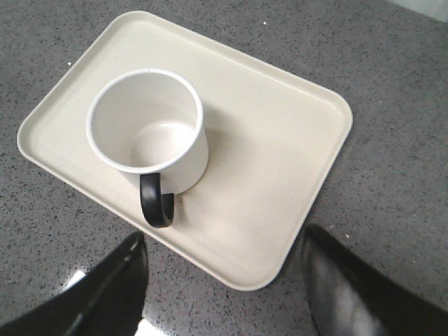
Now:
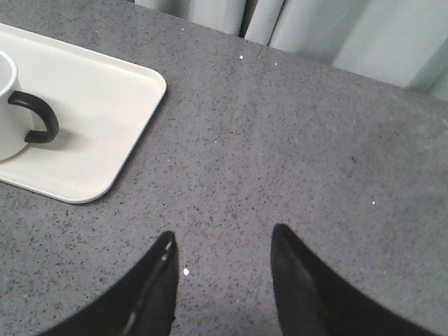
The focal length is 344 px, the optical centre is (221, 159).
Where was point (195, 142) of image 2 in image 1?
[385, 211]
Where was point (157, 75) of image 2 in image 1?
[343, 103]
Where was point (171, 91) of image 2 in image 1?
[355, 123]
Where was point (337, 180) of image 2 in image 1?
out of view
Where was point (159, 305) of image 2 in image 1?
on the gripper
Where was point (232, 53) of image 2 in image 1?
out of view
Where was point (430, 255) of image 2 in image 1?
out of view
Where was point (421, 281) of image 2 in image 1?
out of view
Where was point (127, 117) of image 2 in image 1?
[297, 164]
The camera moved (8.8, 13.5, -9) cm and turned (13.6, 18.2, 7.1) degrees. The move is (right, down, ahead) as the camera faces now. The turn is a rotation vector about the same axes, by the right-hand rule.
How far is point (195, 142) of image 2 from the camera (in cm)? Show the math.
In image 1: (385, 211)
Lens distortion: small
Corrected for the turn = (385, 211) rotated by (-13.6, -18.2, -7.1) degrees = (280, 276)
Shift in y = 276 - 142 = 134 px
Pixels from centre = 276 - 159 = 117 px
Depth = (focal length × move down - pixels from centre × move ahead) / shift = (344 × 13.5 - 117 × (-9)) / 134 = (4644 - (-1053)) / 134 = 5697 / 134 = 42.5 cm
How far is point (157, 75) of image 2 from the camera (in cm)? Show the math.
In image 1: (343, 103)
Lens distortion: small
Corrected for the turn = (343, 103) rotated by (-13.6, -18.2, -7.1) degrees = (226, 179)
Shift in y = 179 - 75 = 104 px
Pixels from centre = 179 - 159 = 20 px
Depth = (focal length × move down - pixels from centre × move ahead) / shift = (344 × 13.5 - 20 × (-9)) / 104 = (4644 - (-180)) / 104 = 4824 / 104 = 46.4 cm
